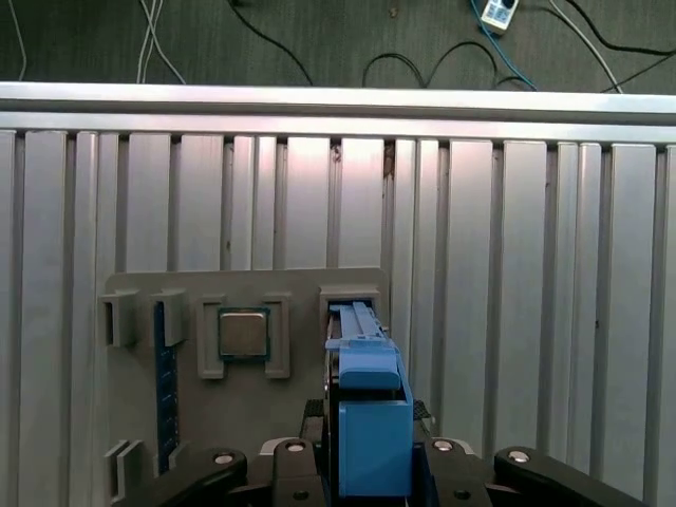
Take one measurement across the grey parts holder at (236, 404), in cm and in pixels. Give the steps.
Real size ≈ 13.4 cm
Opposite edges: (241, 272), (247, 455)
Size in the image = √((247 - 241)² + (455 - 272)²) = 183 px
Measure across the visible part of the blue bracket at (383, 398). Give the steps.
Real size ≈ 2.1 cm
Opposite edges: (339, 403), (411, 396)
Size in the image = √((411 - 339)² + (403 - 396)²) = 72 px
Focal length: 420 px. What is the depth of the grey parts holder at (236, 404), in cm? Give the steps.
Distance = focal length × real size / size in the image = 420 × 13.4 / 183 = 30.8 cm
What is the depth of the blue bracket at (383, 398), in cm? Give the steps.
Distance = focal length × real size / size in the image = 420 × 2.1 / 72 = 12.2 cm
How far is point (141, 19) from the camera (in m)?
1.17
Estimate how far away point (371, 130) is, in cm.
30.9
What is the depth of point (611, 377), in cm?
30.8
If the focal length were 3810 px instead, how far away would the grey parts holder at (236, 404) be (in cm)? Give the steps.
Distance = focal length × real size / size in the image = 3810 × 13.4 / 183 = 279.0 cm
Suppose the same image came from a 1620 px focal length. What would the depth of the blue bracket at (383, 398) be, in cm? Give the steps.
Distance = focal length × real size / size in the image = 1620 × 2.1 / 72 = 47.2 cm
